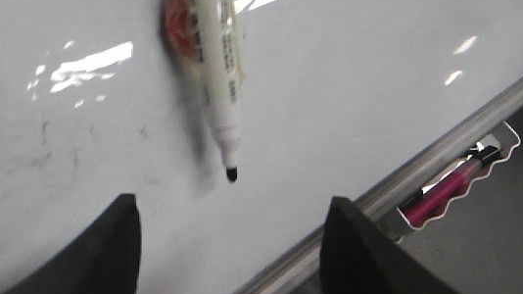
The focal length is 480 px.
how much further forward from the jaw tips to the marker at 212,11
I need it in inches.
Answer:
2.9in
